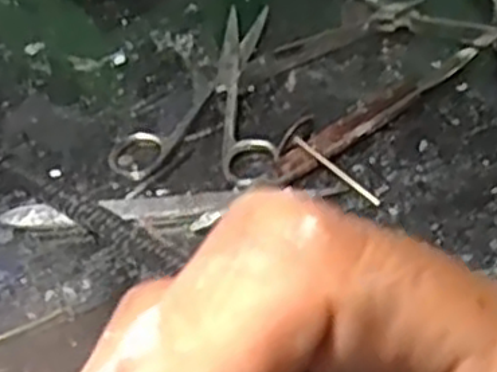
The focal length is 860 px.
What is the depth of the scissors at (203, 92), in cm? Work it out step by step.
Edges: (266, 23), (126, 194)
True size across the view ≈ 10.3 cm
Apparent size = √((266 - 126)² + (194 - 23)²) = 221 px
Distance from the camera = focal length × true size / apparent size = 860 × 10.3 / 221 = 40.1 cm
